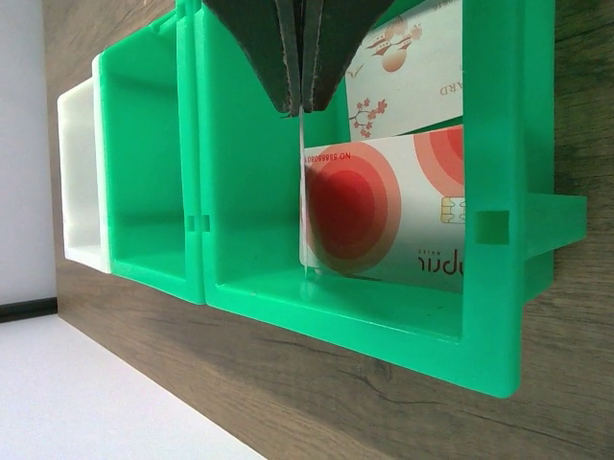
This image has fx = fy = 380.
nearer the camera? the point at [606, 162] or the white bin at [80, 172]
That's the point at [606, 162].
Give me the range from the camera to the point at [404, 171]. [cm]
Approximately 13.6 cm.
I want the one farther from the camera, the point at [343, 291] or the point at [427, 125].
Looks like the point at [427, 125].
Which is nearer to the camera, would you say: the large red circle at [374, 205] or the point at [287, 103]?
The point at [287, 103] is closer to the camera.
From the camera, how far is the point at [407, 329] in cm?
Around 9.4 cm.
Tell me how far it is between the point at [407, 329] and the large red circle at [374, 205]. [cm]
Estimated: 6.2 cm.
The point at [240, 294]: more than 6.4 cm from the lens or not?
Yes
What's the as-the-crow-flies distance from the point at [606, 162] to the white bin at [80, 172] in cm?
Approximately 36.5 cm.
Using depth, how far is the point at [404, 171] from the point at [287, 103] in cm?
Around 6.7 cm, point to point.
